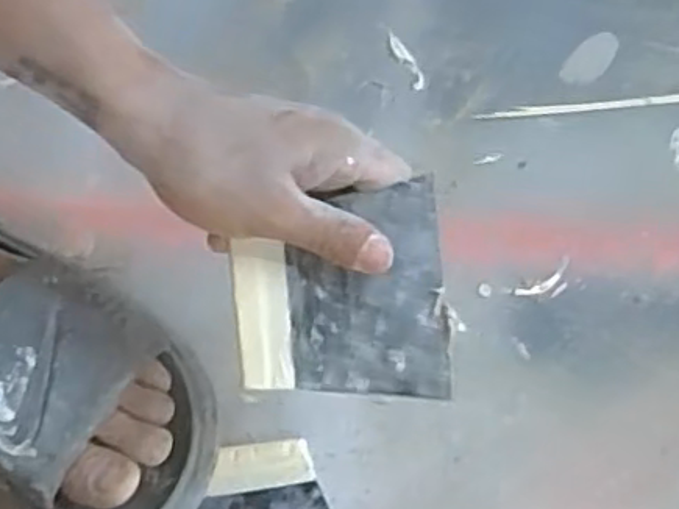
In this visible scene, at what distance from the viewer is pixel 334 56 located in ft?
1.893

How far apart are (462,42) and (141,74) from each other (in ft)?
0.926

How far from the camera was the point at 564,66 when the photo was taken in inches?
22.67

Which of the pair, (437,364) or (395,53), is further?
(395,53)

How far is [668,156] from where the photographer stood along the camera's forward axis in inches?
22.18

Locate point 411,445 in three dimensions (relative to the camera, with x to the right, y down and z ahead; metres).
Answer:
(0.043, 0.114, 0.527)

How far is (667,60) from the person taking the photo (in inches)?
22.64

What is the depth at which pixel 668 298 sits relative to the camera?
545 mm

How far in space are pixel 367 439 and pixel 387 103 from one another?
215mm

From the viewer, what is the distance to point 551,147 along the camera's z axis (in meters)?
0.565

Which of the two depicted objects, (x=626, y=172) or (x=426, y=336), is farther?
(x=626, y=172)

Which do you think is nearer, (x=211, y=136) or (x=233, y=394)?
(x=211, y=136)

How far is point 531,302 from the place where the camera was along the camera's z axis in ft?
1.787

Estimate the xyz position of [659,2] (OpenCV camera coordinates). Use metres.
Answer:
(0.220, -0.173, 0.586)

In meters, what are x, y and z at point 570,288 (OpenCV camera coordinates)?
(0.145, 0.021, 0.546)

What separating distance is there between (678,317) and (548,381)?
0.092 m

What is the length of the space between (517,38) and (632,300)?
19.0 centimetres

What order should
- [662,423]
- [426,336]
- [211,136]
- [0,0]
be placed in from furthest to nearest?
[662,423]
[426,336]
[211,136]
[0,0]

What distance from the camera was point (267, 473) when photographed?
1.713 ft

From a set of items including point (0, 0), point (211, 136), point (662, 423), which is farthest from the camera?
point (662, 423)

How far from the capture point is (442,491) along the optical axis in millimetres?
522

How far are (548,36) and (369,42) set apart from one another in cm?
12.2

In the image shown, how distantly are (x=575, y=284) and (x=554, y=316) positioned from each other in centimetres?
2.4
